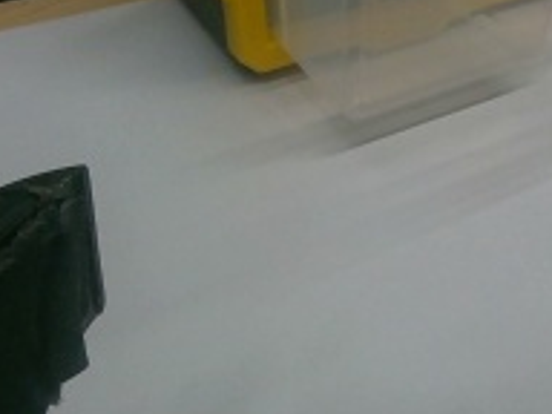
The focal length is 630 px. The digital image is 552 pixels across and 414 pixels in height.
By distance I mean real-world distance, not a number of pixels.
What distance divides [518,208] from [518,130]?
57mm

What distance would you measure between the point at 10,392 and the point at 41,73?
1.091 ft

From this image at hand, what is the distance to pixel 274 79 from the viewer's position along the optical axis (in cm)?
34.9

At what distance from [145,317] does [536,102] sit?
0.726 ft

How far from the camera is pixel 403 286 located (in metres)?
0.237

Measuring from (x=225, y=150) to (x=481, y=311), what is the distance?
14.4cm

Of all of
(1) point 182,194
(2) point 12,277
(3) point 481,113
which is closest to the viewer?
(2) point 12,277

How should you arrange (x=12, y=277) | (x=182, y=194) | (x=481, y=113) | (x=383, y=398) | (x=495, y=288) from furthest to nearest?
(x=481, y=113), (x=182, y=194), (x=495, y=288), (x=383, y=398), (x=12, y=277)

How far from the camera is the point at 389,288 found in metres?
0.237

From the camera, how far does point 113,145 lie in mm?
317

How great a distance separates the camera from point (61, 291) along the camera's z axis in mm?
80

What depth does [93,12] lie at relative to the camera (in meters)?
0.423

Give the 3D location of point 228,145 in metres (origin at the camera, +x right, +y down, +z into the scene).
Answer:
(-0.022, -0.031, 0.310)

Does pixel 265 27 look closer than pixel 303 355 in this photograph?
No

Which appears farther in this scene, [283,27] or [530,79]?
[530,79]

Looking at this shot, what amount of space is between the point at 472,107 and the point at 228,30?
0.133 meters

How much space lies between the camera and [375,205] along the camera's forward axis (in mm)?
270

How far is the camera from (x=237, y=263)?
0.254m

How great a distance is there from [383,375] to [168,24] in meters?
0.281

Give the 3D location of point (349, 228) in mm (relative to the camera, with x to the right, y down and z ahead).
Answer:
(31, 9, 262)

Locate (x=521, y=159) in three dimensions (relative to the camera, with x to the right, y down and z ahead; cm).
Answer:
(11.6, -2.2, 28.2)

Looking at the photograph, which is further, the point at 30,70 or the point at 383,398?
the point at 30,70

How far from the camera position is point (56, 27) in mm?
414
